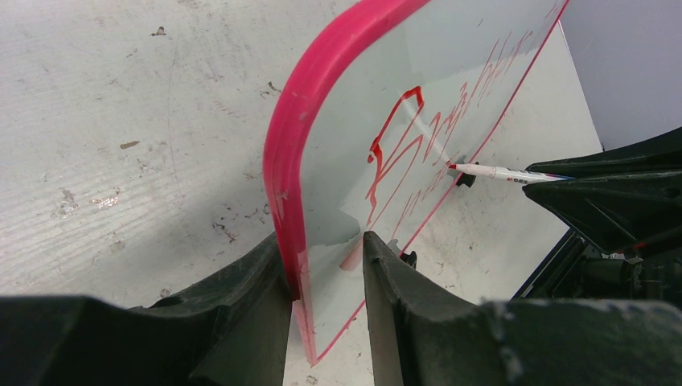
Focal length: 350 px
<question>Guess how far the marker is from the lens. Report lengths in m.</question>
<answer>Close to 0.257 m.</answer>
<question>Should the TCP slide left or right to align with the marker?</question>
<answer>Easy: right.</answer>
